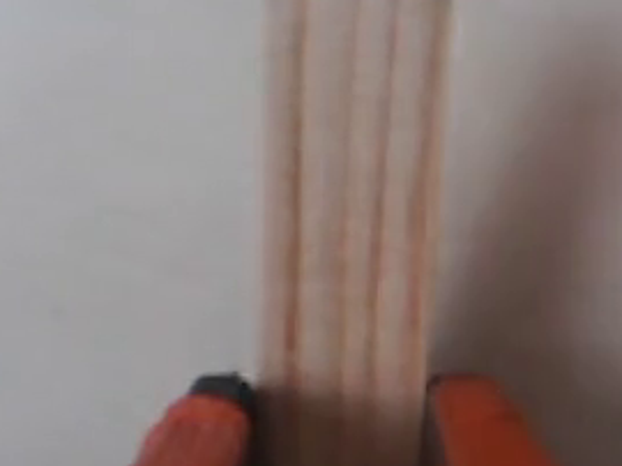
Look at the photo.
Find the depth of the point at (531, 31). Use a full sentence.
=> From the lens, the point at (531, 31) is about 132 mm away.
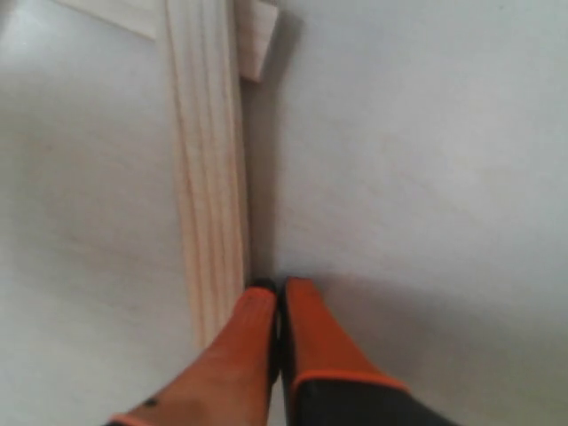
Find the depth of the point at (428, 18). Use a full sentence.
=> From the lens, the point at (428, 18) is about 101 mm away.
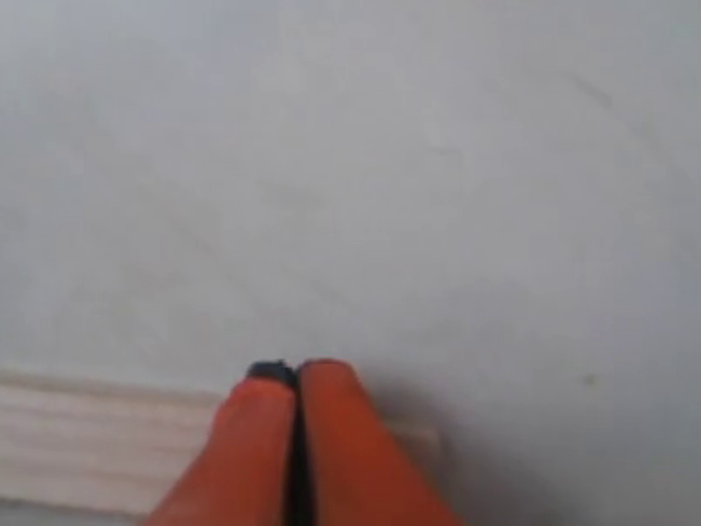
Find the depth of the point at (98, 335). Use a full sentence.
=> From the lens, the point at (98, 335) is about 132 mm away.
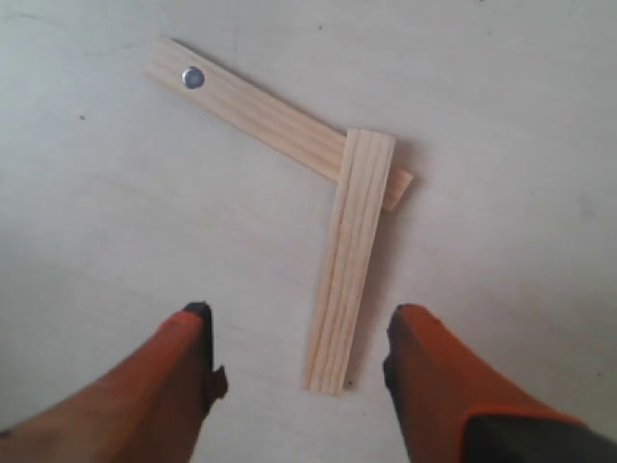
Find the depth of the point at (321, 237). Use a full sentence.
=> From the lens, the point at (321, 237) is about 192 mm away.
